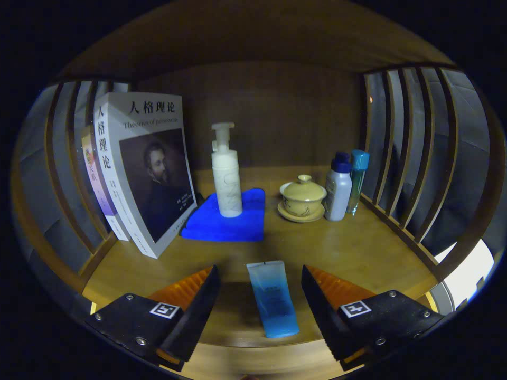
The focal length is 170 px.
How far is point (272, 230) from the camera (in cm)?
28.6
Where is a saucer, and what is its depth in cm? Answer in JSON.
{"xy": [302, 219], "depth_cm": 28.9}
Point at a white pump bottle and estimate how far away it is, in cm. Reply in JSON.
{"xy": [226, 171], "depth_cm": 26.0}
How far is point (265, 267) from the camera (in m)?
0.202
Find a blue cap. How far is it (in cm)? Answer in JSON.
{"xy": [340, 167], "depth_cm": 25.7}
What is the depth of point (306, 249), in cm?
24.0
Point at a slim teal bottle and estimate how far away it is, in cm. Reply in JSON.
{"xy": [357, 179], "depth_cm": 28.4}
